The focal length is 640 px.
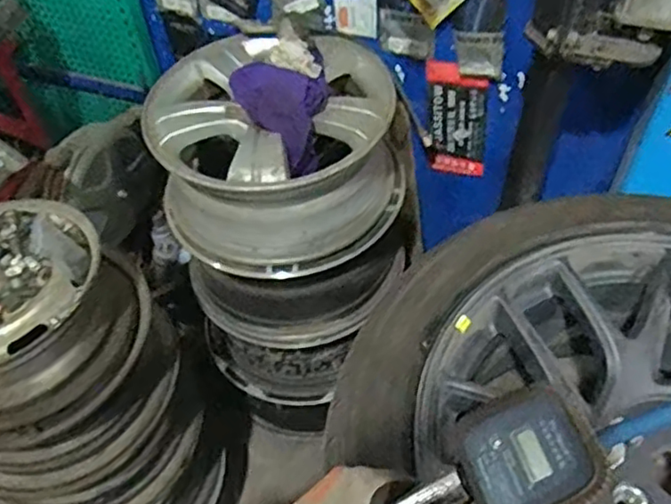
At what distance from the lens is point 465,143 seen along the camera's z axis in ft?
4.276

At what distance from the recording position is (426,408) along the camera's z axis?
590 millimetres

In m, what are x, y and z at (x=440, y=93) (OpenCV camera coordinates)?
(0.203, -0.306, 1.243)

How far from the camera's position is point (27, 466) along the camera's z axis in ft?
3.174

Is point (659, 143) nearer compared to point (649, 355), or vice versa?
point (649, 355)

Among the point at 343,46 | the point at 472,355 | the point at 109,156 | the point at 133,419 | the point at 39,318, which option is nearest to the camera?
the point at 472,355

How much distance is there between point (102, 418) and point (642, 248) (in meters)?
0.788

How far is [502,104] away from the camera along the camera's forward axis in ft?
3.926

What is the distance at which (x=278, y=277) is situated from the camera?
1.139 metres

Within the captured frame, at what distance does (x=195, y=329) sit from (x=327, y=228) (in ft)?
2.196

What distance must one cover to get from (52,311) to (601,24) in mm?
835

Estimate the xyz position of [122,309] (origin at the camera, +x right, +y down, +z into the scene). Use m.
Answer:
(-0.311, 0.084, 0.942)

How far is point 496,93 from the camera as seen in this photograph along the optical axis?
1.186 metres

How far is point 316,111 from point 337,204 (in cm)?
15.8

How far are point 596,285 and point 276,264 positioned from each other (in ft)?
1.890

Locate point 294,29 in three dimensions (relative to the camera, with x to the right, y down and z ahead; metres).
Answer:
(-0.071, -0.382, 1.108)

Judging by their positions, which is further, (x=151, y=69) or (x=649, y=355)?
(x=151, y=69)

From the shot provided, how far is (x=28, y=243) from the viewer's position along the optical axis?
932 mm

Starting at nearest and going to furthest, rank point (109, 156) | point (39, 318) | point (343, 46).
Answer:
point (39, 318) < point (343, 46) < point (109, 156)

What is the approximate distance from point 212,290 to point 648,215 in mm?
835

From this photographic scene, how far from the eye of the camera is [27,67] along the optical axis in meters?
1.501

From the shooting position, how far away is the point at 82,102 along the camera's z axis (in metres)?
1.547
